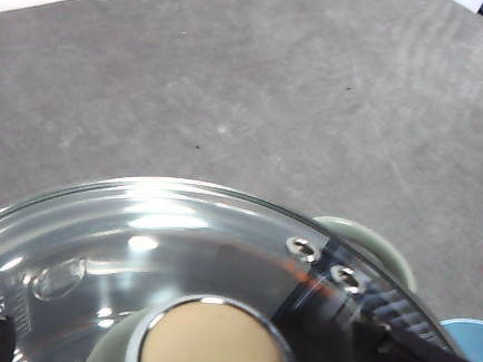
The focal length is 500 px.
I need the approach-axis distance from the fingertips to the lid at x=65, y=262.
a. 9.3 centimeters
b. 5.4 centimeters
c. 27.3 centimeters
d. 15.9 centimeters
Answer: a
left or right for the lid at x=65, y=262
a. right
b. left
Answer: b
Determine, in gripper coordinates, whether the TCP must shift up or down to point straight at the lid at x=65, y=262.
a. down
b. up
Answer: a
